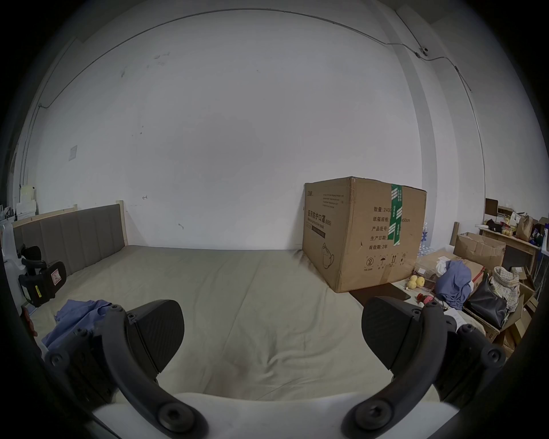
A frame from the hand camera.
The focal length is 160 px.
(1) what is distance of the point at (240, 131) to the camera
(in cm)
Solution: 103.2 cm
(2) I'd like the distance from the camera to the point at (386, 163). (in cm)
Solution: 120.6 cm
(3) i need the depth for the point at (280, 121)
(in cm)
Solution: 105.2 cm
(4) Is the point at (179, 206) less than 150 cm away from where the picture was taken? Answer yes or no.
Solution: yes
